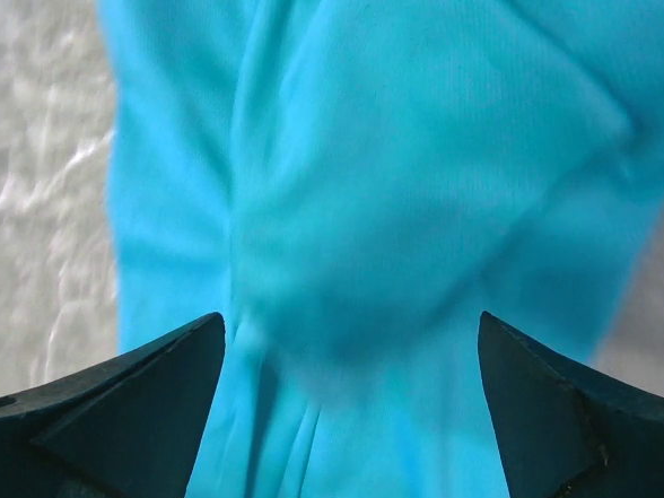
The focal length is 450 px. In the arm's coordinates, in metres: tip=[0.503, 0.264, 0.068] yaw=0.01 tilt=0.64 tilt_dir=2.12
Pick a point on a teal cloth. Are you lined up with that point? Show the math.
Teal cloth: pixel (347, 175)
Spot straight below the gripper: (383, 288)
Error right in the image ≈ -0.014 m
Error up in the image ≈ 0.045 m
Image right, in the arm's axes = (cos(yaw), sin(yaw)) = (cos(0.01), sin(0.01)) = (1.000, 0.010)
Image up, in the arm's axes = (-sin(yaw), cos(yaw)) = (-0.010, 1.000)
Move = error right × image right + error up × image up = -0.014 × (1.000, 0.010) + 0.045 × (-0.010, 1.000) = (-0.014, 0.045) m
Target = tip + move = (0.503, 0.264) + (-0.014, 0.045) = (0.489, 0.309) m
Length of the move = √((-0.014)² + 0.045²) = 0.047 m
Lined up (within 0.02 m)? 0.047 ≥ 0.02, so no
